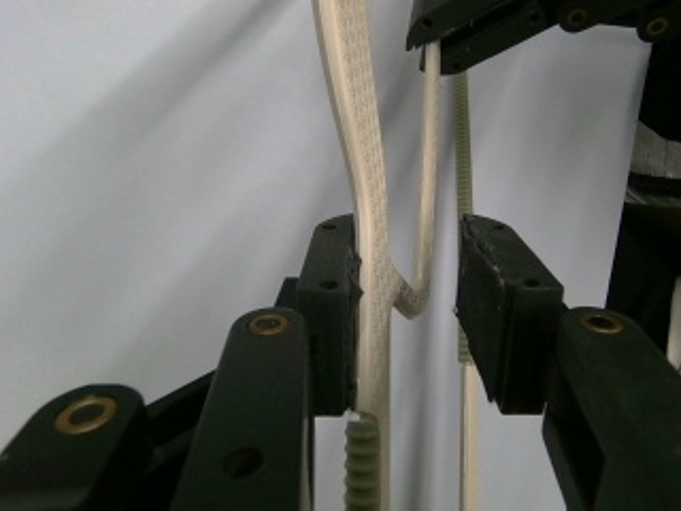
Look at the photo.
the point at [547, 282] camera range = 7.8 centimetres.
the point at [260, 107] camera depth = 18.6 centimetres.
depth of the point at [569, 277] = 20.9 centimetres.
excess range of the point at [296, 179] relative to the point at [58, 331] = 4.1 centimetres.
the point at [560, 190] distance from lens = 22.8 centimetres.
the point at [133, 205] / the point at [560, 190] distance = 19.5 centimetres.
viewer distance to the point at [133, 205] = 15.7 centimetres.
